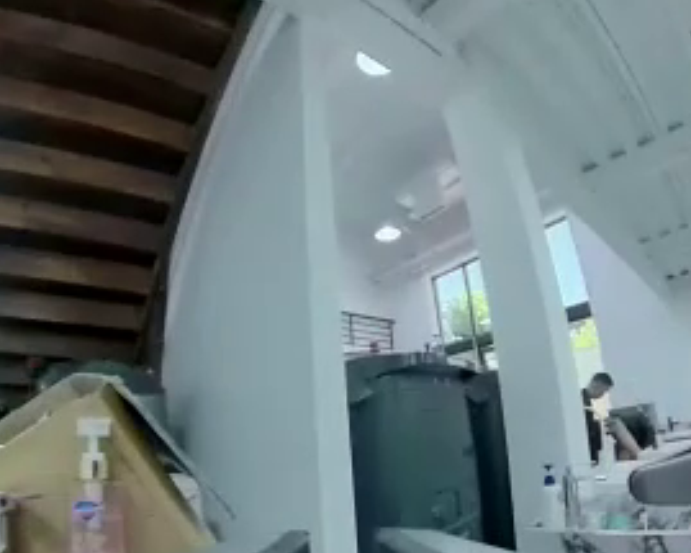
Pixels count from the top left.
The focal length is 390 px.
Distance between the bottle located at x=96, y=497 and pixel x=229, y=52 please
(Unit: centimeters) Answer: approx. 177 centimetres
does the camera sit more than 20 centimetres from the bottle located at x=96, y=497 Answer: yes
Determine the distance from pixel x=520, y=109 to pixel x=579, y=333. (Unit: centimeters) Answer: approx. 447 centimetres
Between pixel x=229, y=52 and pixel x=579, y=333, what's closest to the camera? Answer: pixel x=229, y=52
